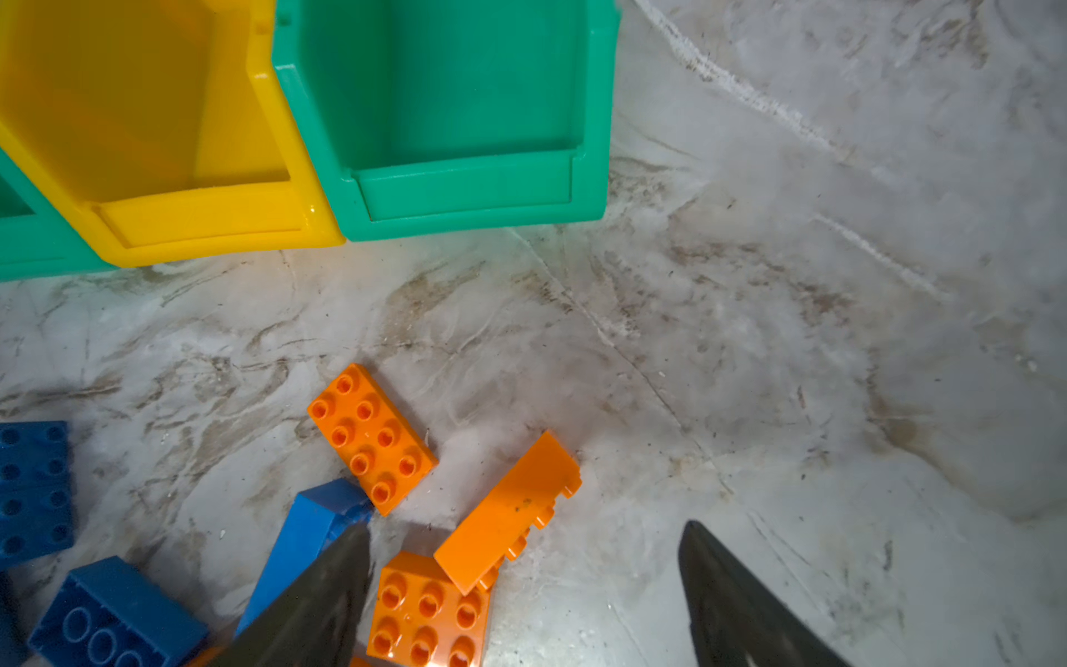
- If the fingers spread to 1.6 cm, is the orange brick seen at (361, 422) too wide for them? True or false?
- True
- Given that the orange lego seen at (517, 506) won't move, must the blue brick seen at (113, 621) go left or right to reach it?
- Right
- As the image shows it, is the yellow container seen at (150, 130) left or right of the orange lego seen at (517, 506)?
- Left
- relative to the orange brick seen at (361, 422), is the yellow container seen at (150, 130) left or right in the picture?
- Left
